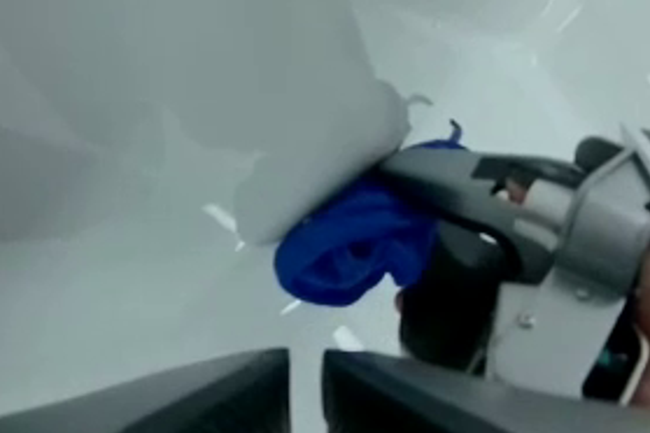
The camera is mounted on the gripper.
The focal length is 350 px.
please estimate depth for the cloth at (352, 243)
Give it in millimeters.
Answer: 179
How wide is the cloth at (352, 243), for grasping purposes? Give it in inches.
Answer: 1.9
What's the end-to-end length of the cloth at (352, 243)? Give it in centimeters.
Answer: 7.9
